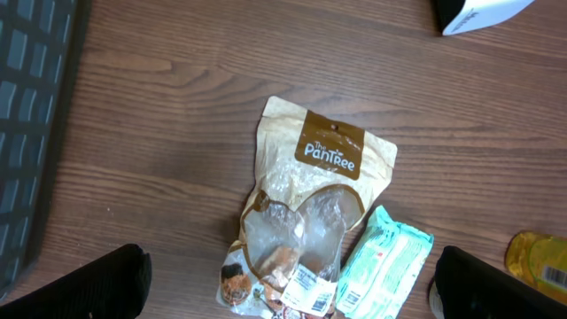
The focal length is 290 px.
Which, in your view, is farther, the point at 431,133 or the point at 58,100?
the point at 431,133

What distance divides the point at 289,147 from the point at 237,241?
0.109 meters

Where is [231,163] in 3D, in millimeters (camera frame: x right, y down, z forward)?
(-57, 3, 311)

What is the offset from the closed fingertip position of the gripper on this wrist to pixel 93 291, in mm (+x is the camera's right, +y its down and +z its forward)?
(-46, -2, -25)

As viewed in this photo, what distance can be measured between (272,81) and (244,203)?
0.447 ft

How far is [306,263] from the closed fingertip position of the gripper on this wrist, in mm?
208

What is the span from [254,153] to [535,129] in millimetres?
337

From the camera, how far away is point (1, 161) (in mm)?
207

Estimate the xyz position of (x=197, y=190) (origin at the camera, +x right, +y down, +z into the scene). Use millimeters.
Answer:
(-94, 33, 308)

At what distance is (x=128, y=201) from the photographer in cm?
30.2

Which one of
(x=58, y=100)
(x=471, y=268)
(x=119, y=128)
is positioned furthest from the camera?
(x=119, y=128)

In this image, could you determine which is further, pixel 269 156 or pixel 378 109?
pixel 378 109

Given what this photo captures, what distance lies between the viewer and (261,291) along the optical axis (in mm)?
283

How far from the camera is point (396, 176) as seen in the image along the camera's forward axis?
328mm

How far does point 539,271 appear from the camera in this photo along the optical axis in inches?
11.93

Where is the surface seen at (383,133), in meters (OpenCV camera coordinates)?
(0.111, -0.031, 0.326)

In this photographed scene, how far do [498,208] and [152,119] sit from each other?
40.9 centimetres

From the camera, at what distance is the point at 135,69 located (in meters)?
0.301

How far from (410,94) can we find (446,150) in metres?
0.078

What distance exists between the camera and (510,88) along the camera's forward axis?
33.9 cm

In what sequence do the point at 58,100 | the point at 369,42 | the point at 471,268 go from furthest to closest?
the point at 369,42
the point at 58,100
the point at 471,268

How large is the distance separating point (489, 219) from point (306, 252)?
22.9 cm

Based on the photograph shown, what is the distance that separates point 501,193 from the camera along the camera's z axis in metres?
0.340

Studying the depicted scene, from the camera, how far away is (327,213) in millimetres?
284

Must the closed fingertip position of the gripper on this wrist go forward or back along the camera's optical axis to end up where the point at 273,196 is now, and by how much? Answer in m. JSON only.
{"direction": "forward", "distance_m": 0.189}

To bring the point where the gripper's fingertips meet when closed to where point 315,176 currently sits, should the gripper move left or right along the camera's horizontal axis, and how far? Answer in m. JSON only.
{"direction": "right", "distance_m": 0.031}

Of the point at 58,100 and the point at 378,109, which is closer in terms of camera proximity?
the point at 58,100
